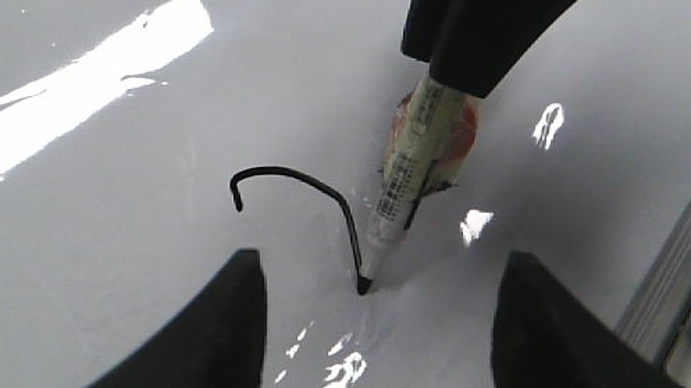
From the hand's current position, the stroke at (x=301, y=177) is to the left.
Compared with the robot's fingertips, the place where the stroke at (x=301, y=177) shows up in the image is higher.
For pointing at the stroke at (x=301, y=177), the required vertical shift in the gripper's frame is down.
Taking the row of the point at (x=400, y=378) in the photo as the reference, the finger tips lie above it.
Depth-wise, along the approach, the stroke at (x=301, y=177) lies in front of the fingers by 0.125 meters.
